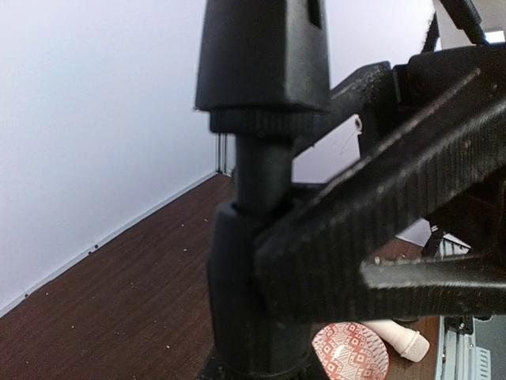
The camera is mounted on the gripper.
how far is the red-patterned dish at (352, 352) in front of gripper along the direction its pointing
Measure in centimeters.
15.8 cm
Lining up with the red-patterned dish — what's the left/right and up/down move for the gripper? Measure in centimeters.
right 14.0 cm and down 27.5 cm
